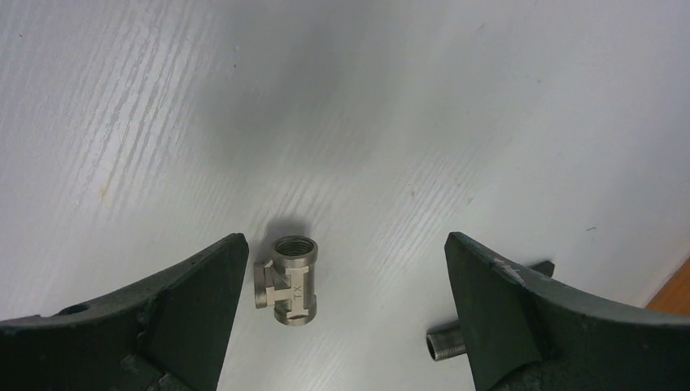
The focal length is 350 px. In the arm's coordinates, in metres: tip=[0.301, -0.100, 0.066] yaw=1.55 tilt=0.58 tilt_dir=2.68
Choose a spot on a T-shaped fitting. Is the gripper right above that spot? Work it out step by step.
T-shaped fitting: pixel (291, 279)
Spot straight below the gripper: (318, 193)
Error right in the picture ≈ -0.021 m
Error up in the picture ≈ -0.039 m
Picture right, in the arm's axes = (cos(yaw), sin(yaw)) = (cos(1.55), sin(1.55)) = (0.021, 1.000)
Picture up, in the arm's axes = (-sin(yaw), cos(yaw)) = (-1.000, 0.021)
Move = error right · picture right + error up · picture up = -0.021 · (0.021, 1.000) + (-0.039) · (-1.000, 0.021) = (0.039, -0.022) m
New position = tip + move = (0.301, -0.100) + (0.039, -0.022) = (0.340, -0.122) m
Distance to move = √(0.039² + (-0.022)²) = 0.045 m
Lined up (within 0.02 m)? 0.045 ≥ 0.02, so no
